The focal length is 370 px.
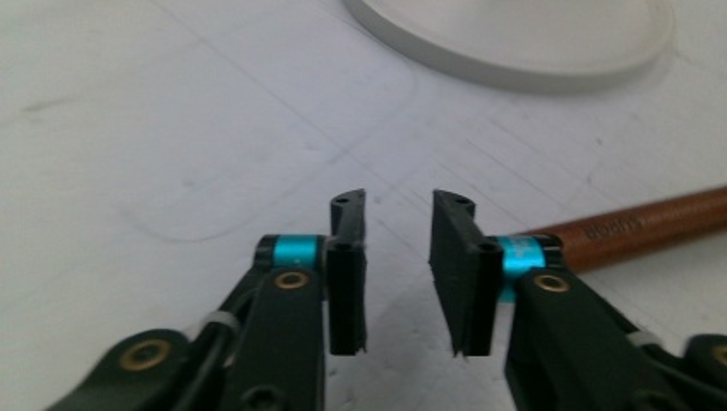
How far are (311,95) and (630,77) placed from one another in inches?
6.59

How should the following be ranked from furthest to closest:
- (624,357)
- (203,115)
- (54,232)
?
(203,115), (54,232), (624,357)

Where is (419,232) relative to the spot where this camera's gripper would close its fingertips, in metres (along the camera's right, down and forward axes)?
(0.011, 0.002, 0.023)

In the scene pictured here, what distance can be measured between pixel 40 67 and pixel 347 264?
7.33 inches

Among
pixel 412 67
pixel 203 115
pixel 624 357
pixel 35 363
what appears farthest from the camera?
pixel 412 67

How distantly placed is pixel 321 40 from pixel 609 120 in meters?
0.151

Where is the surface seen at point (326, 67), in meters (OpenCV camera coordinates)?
(-0.018, -0.068, 0.184)

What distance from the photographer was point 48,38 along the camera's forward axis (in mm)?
179

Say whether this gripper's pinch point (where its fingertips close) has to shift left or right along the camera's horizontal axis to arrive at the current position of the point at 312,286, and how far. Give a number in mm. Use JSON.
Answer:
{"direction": "left", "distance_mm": 19}

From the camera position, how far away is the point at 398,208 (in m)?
0.142

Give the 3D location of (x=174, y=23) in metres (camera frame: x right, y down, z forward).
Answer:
(-0.100, -0.096, 0.195)

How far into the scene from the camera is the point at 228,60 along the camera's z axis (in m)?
0.181

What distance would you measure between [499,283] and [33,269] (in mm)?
139

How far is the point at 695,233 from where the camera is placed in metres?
0.134

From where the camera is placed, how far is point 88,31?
18.4cm

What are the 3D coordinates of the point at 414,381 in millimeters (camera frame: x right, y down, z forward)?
(15, 52, 109)

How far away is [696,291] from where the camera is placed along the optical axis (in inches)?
5.23

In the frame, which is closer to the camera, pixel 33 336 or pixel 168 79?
pixel 33 336

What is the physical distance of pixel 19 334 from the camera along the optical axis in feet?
0.351

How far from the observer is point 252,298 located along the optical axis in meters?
0.075

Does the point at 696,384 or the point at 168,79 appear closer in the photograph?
the point at 696,384

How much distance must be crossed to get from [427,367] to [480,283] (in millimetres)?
50

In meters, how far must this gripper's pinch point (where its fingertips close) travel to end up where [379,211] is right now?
0.028

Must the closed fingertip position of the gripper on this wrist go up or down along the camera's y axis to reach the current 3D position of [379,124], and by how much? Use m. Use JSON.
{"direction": "up", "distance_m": 0.044}

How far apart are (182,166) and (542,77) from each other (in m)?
0.168

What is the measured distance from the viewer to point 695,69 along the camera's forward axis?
0.212 m

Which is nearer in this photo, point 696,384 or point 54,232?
point 696,384
